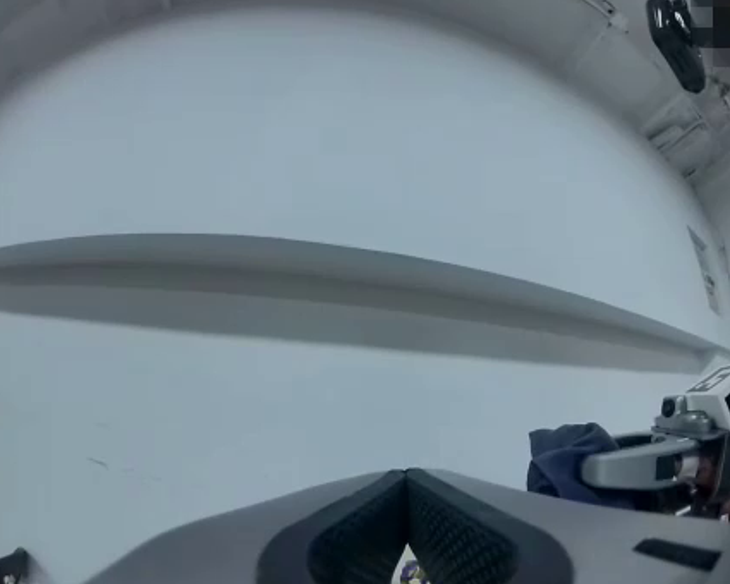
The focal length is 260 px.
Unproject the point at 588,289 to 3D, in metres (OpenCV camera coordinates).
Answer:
(0.574, -0.033, 0.535)

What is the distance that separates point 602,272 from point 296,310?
83.6 cm

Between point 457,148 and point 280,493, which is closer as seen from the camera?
point 280,493

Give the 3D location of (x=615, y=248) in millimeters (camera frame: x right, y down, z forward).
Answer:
(789, -186, 620)

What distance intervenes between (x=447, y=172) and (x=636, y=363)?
100.7cm

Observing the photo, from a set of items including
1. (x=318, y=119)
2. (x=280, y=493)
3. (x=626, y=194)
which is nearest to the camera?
(x=280, y=493)

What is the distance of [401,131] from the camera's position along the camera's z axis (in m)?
0.635

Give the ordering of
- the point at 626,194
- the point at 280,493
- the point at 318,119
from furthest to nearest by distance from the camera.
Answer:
the point at 626,194 > the point at 318,119 > the point at 280,493

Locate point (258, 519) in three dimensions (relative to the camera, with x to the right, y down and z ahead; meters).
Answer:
(-0.033, 0.062, 0.054)

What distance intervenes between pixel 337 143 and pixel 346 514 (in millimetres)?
676

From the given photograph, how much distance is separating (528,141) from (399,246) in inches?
26.02

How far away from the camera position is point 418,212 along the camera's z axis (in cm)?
54.0

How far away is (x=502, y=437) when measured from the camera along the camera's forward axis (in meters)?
0.530

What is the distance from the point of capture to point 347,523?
57 millimetres

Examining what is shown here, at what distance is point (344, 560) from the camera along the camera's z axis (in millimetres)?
51

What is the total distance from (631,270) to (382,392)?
0.889m

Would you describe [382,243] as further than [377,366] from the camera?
No

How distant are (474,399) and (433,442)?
15.2cm

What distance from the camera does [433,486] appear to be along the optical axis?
0.248 feet

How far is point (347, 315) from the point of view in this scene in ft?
2.018

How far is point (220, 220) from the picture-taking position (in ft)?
1.594

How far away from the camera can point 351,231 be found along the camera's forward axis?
0.503 metres

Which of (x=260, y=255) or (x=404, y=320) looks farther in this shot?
(x=404, y=320)
